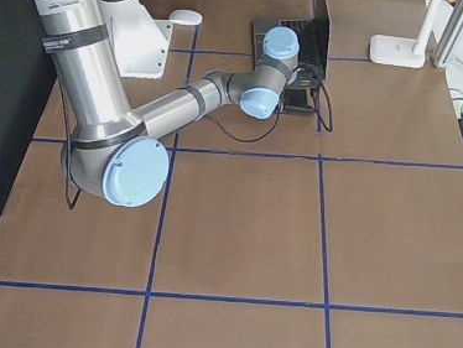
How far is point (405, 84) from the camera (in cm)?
140.5
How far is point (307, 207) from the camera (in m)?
1.154
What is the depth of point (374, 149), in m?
1.261
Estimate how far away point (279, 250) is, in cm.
108.5
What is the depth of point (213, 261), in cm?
106.8
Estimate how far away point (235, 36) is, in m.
1.529
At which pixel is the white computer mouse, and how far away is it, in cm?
(182, 16), 155.5 cm
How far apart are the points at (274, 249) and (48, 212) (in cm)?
56.8
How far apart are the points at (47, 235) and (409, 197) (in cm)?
90.8
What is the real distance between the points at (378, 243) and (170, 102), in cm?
59.2
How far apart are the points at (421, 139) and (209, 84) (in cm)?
64.2
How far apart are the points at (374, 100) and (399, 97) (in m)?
0.081
